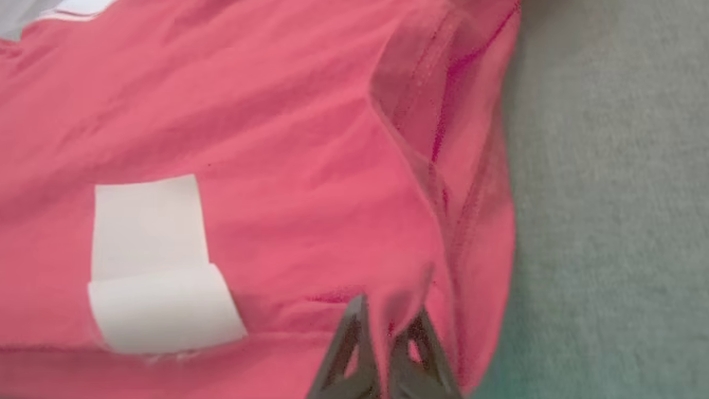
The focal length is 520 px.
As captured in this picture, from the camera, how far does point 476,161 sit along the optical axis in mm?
177

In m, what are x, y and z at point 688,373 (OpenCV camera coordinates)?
(0.094, 0.048, 0.136)

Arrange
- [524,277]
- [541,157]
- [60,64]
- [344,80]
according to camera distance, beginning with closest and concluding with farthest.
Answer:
[524,277], [541,157], [344,80], [60,64]

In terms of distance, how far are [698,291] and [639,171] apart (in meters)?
0.048

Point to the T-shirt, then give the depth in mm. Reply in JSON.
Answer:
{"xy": [294, 161], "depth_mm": 212}

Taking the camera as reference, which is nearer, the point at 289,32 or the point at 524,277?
the point at 524,277

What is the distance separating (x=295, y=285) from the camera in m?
0.157

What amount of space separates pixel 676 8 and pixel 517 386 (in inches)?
7.14

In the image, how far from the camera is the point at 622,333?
0.147 meters

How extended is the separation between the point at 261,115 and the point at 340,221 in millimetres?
82

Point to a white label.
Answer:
(155, 263)

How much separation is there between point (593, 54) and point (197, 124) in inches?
6.75

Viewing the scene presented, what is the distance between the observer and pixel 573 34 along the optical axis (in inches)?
9.16

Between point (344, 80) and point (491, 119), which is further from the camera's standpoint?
point (344, 80)

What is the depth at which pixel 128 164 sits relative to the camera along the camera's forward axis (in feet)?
0.787

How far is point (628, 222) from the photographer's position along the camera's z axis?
16.7cm

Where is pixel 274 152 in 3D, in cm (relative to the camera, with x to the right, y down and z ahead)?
(-3.2, -1.8, 21.6)

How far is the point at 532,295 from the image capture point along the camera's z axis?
0.531 feet

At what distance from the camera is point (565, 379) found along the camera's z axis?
0.145 meters
